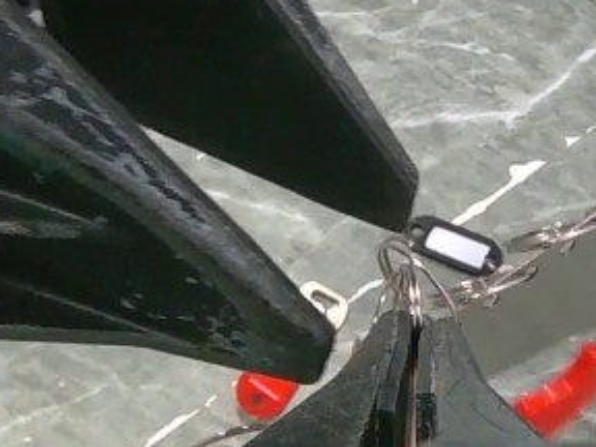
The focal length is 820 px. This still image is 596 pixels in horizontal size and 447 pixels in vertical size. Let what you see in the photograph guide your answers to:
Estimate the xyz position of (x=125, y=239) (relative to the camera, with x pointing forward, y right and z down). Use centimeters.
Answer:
(11.6, -2.3, 0.2)

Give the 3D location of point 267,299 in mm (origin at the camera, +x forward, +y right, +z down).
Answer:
(117, -4, 11)

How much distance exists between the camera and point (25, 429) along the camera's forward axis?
345 mm

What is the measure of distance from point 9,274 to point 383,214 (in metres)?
0.063

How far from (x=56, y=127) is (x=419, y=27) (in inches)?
15.65

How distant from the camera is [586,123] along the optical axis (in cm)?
43.1

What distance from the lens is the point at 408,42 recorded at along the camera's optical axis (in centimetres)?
46.7

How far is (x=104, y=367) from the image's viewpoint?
35.9 cm

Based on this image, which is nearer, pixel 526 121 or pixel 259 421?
pixel 259 421

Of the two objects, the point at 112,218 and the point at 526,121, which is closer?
the point at 112,218

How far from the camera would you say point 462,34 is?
470 mm

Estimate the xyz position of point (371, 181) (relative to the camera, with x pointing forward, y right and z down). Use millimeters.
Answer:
(150, 14, -8)

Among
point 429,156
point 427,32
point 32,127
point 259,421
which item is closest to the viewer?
point 32,127

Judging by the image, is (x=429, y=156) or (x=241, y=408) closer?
(x=241, y=408)

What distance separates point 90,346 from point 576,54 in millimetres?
307

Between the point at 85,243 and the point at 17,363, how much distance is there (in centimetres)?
26.1

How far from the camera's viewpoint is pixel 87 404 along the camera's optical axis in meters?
0.350

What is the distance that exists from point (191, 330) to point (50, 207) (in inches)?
1.03

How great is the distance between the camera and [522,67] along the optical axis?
455 millimetres

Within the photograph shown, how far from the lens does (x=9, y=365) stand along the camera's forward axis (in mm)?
361

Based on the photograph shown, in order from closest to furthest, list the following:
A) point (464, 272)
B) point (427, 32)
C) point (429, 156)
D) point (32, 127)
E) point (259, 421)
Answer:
point (32, 127), point (259, 421), point (464, 272), point (429, 156), point (427, 32)

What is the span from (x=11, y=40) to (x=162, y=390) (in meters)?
0.267

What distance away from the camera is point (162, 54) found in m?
0.154
